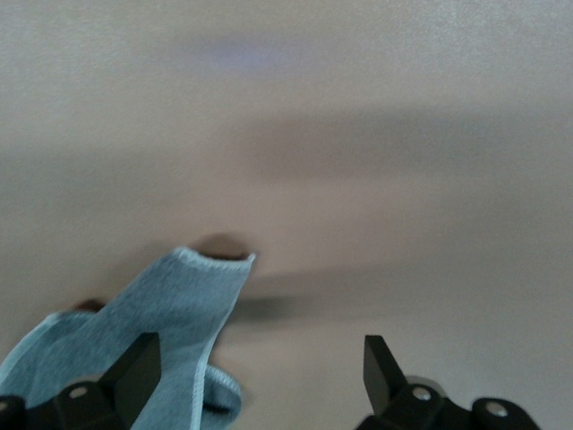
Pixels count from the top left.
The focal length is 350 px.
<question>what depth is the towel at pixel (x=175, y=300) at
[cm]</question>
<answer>roughly 15.9 centimeters</answer>
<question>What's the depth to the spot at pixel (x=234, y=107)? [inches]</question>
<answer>roughly 6.3 inches</answer>
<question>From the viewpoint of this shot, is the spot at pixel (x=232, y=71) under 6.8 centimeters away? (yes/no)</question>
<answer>no</answer>
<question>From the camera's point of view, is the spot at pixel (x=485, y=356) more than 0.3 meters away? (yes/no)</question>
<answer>no</answer>
